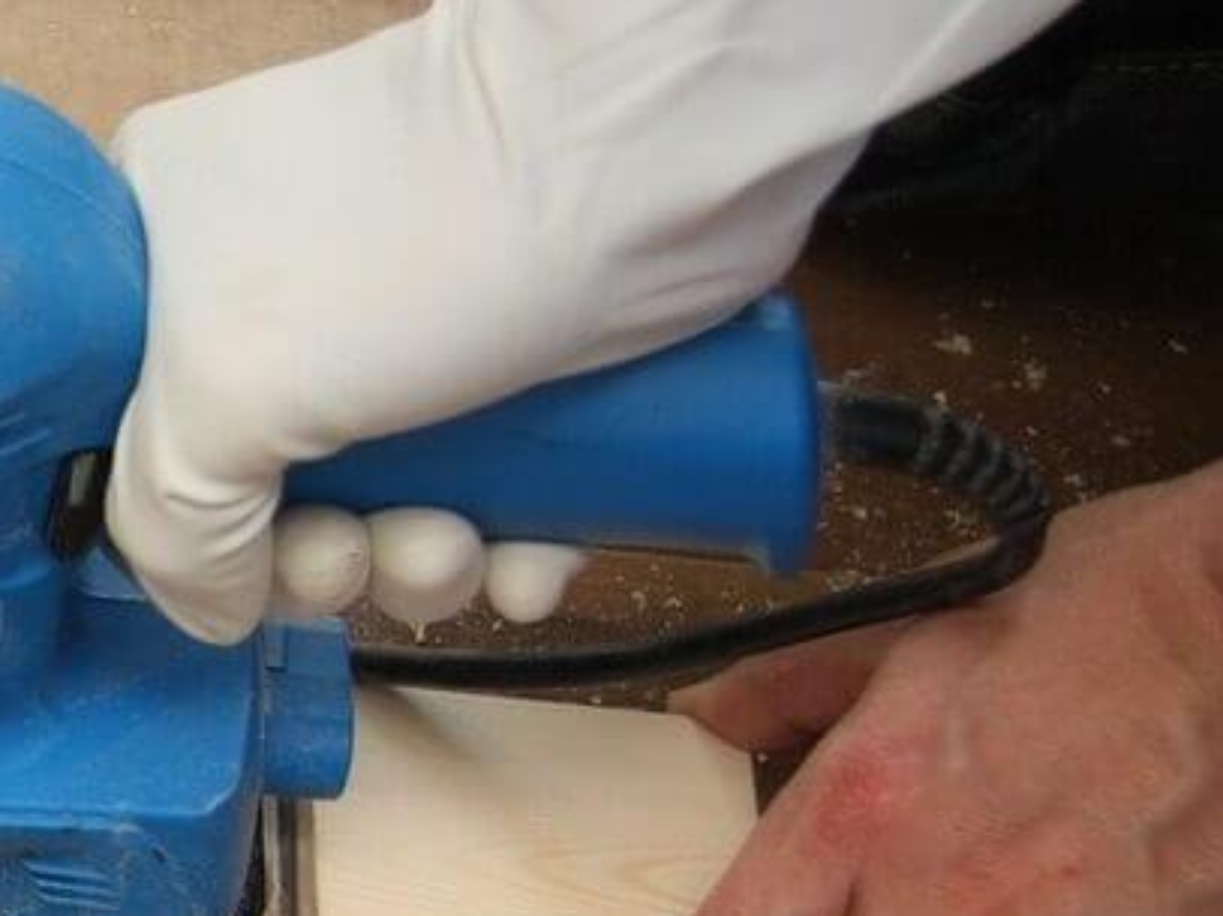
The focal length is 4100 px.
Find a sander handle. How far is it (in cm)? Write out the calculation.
Pixel: (623, 451)
Edge pixels: (286, 494), (821, 427)
Size in pixels = √((821 - 286)² + (494 - 427)²) = 539 px
True size ≈ 8.7 cm
Distance from the camera = focal length × true size / size in pixels = 4100 × 8.7 / 539 = 66.2 cm
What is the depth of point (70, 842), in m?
0.71
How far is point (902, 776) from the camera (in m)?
0.73
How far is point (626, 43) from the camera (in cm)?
62.2
